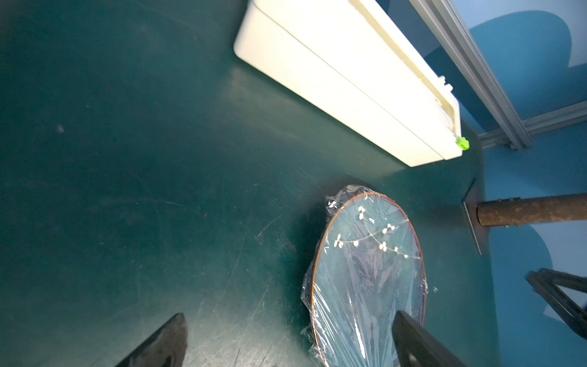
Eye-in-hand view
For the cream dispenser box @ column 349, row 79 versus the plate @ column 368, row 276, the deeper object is the plate.
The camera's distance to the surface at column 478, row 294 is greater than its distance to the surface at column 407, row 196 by 4.9 inches.
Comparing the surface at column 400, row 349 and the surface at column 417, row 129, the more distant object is the surface at column 417, row 129.
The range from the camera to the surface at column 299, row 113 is 9.4 inches.
